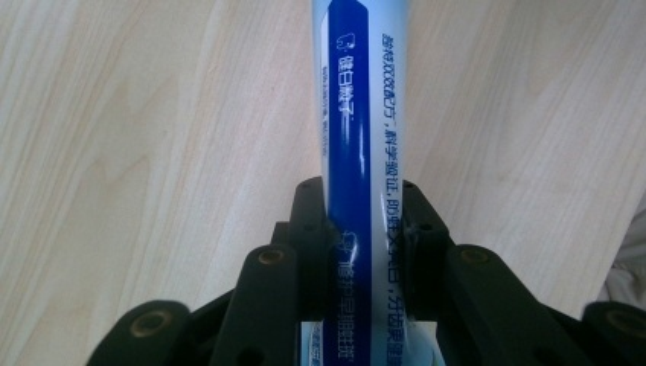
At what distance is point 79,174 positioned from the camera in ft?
0.54

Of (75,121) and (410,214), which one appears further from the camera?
(75,121)

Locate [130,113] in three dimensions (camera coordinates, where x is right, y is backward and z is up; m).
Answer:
(-0.095, -0.161, 0.034)

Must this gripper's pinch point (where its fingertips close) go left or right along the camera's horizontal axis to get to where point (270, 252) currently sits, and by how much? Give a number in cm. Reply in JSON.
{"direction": "left", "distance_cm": 2.1}

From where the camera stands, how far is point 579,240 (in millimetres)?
165

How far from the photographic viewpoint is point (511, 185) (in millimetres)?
163

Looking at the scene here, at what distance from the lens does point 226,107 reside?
6.35 inches

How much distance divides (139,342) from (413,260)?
0.06 m

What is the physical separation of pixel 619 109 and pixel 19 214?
0.30 m

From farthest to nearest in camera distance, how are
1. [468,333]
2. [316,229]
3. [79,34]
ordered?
1. [79,34]
2. [316,229]
3. [468,333]

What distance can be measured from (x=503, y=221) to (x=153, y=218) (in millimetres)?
176

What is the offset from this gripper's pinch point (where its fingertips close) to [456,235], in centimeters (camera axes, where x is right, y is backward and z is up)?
(5.7, -5.2, -1.9)

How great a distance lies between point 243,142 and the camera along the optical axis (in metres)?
0.16

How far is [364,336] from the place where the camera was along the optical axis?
0.08 meters

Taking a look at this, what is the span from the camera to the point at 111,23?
158mm

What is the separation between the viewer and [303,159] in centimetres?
16.3

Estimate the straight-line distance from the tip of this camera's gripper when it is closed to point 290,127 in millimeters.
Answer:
65

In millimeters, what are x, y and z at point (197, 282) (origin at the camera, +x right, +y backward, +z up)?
(-64, -168, -51)

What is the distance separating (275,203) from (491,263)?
113 mm

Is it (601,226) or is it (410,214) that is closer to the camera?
(410,214)

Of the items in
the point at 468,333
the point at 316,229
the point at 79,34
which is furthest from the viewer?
the point at 79,34

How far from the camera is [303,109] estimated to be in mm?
162

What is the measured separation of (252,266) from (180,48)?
135 millimetres

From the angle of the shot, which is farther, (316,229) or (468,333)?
(316,229)

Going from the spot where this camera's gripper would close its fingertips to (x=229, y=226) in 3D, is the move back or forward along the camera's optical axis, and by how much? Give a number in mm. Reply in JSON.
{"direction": "forward", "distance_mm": 53}

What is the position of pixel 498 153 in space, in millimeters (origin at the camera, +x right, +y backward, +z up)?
(87, -162, 15)

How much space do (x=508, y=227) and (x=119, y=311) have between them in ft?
0.66
